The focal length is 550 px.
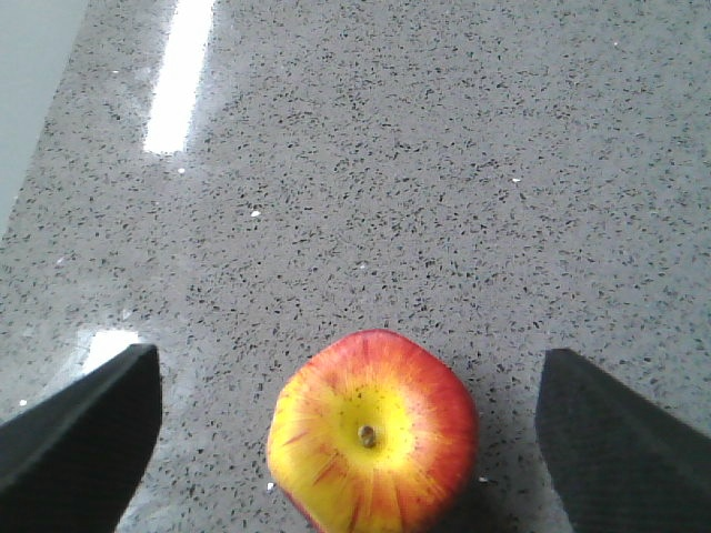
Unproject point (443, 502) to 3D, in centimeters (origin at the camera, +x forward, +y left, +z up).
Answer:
(15.7, -2.5, -7.2)

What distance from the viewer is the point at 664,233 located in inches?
10.28

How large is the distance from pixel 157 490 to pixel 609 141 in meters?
0.27

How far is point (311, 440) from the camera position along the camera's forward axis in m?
0.16

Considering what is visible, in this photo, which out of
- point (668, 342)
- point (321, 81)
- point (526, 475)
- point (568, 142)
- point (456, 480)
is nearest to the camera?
point (456, 480)

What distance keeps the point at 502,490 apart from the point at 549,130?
181 millimetres

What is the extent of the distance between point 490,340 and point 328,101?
158 millimetres

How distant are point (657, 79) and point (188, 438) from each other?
302 mm

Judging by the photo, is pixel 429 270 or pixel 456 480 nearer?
pixel 456 480

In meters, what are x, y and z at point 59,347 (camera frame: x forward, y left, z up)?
(0.246, 0.131, -0.043)

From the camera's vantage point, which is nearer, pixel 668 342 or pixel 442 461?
pixel 442 461

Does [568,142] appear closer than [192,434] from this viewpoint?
No

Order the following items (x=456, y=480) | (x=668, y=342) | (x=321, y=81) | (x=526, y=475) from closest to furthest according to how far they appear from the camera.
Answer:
1. (x=456, y=480)
2. (x=526, y=475)
3. (x=668, y=342)
4. (x=321, y=81)

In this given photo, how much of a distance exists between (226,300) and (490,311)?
12.0cm

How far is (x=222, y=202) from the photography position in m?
0.28

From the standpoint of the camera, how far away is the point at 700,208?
26.7cm

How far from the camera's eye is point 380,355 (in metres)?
0.18

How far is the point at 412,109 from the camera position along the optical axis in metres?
0.30

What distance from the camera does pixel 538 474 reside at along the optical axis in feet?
0.70

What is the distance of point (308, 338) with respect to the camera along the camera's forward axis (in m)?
0.24

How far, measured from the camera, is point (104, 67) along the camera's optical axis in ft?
1.07

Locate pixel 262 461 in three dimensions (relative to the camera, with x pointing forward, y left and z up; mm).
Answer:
(220, 36, -85)

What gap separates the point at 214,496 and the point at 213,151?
16.9 cm
